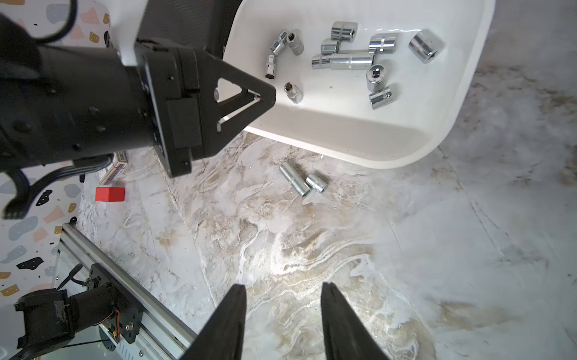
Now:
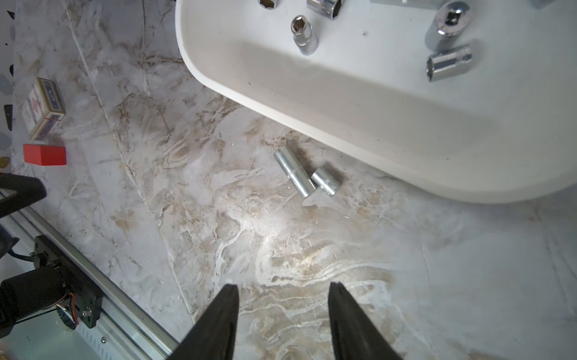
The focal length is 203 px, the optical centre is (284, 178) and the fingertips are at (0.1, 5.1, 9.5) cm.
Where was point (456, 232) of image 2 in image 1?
[411, 206]
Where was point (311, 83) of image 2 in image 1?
[301, 120]
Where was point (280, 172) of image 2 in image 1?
[285, 182]
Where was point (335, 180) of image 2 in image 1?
[322, 181]
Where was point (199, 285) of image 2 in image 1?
[225, 284]
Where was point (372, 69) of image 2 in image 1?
[338, 107]
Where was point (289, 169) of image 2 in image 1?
[289, 177]
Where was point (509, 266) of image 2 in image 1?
[451, 226]
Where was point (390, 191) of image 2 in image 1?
[361, 184]
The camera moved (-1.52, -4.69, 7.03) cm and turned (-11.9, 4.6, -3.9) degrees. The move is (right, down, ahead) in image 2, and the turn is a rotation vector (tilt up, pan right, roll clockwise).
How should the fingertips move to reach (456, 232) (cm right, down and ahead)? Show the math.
In image 1: (411, 206)
Lens distortion: small
Corrected for the turn = (411, 206) rotated by (11.9, -4.6, 3.9) degrees = (388, 171)
Parallax in x = 388 - 456 = -68 px
Pixels from centre = 388 - 284 = 104 px
Depth = (focal length * move right - pixels from centre * move ahead) / parallax = (203 * (-1.52) - 104 * 7.03) / (-68) = (-308.56 - 731.12) / (-68) = -1039.68 / (-68) = 15.3 cm
Right of the camera ≈ 13.1 cm
Down from the camera ≈ 3.8 cm
Offset = (right, down, depth) - fingertips = (13.1, 3.8, 15.3) - (0.1, 5.1, 9.5) = (13.0, -1.3, 5.8) cm
Between the fingers? no
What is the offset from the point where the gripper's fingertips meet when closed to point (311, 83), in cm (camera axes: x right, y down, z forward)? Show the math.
In image 1: (301, 120)
Lens distortion: small
Corrected for the turn = (301, 120) rotated by (11.9, -4.6, 3.9) degrees = (291, 72)
Parallax in x = 291 - 311 = -20 px
Pixels from centre = 291 - 284 = 7 px
Depth = (focal length * move right - pixels from centre * move ahead) / parallax = (203 * (-1.52) - 7 * 7.03) / (-20) = (-308.56 - 49.21) / (-20) = -357.77 / (-20) = 17.9 cm
Right of the camera ≈ 2.4 cm
Down from the camera ≈ -7.9 cm
Offset = (right, down, depth) - fingertips = (2.4, -7.9, 17.9) - (0.1, 5.1, 9.5) = (2.3, -13.0, 8.4) cm
Between the fingers? no
